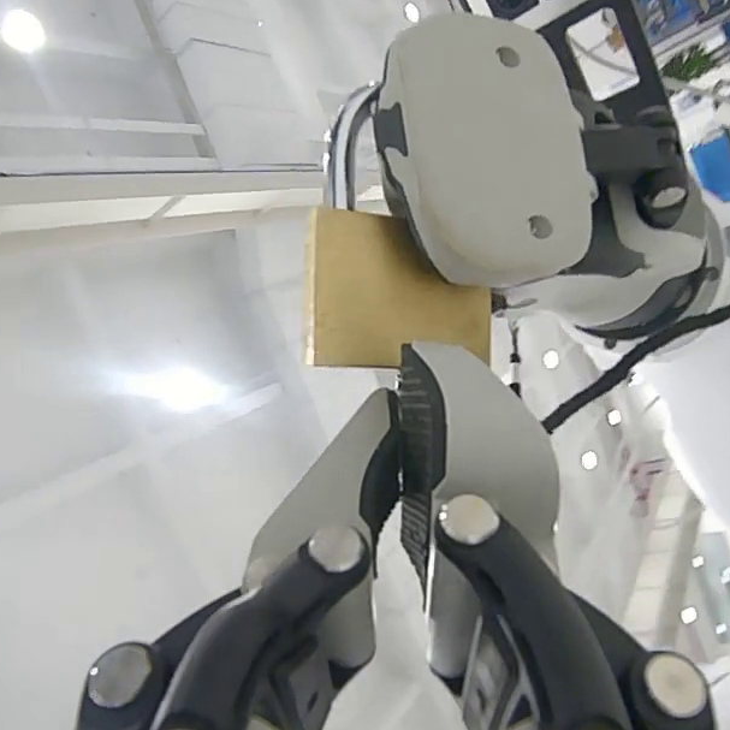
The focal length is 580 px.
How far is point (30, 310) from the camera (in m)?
2.894
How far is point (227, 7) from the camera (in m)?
3.884
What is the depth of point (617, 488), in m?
5.976
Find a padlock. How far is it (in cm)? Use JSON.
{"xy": [367, 295], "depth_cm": 12.3}
